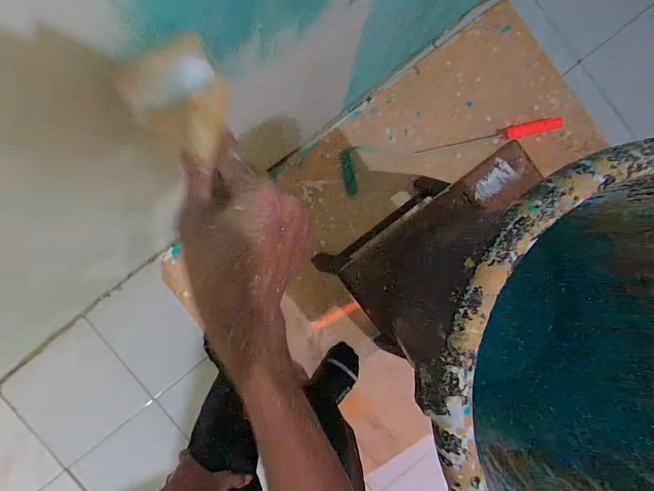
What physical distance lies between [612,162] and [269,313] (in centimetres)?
21.7

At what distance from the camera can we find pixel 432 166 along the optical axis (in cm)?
110.5

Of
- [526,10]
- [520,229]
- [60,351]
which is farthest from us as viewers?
[526,10]

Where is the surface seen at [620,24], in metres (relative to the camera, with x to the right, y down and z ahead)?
(0.823, -0.619, 1.092)

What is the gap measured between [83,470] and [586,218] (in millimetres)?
1335

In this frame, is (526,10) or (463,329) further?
(526,10)

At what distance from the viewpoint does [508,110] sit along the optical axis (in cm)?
111.9

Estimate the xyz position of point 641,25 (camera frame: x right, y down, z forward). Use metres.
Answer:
(0.841, -0.587, 1.041)

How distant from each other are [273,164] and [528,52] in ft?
2.531

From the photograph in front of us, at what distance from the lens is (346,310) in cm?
109.1

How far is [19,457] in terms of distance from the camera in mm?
1081

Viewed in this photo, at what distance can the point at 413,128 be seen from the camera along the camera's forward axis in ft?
3.583

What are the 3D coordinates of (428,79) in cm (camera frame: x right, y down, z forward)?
(28.0, -46.0, 108.1)

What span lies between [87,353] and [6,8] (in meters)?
1.068

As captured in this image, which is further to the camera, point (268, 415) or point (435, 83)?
point (435, 83)

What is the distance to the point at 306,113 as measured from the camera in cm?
101.9

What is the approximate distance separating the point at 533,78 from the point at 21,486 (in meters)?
1.819

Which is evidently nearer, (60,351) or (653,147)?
(653,147)

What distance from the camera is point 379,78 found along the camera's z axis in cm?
104.4

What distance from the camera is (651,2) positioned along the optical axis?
104.1 centimetres

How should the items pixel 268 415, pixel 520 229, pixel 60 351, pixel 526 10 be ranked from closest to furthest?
pixel 520 229
pixel 268 415
pixel 60 351
pixel 526 10

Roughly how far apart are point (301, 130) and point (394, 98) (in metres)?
0.281

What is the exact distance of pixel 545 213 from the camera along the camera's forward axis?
0.677 feet
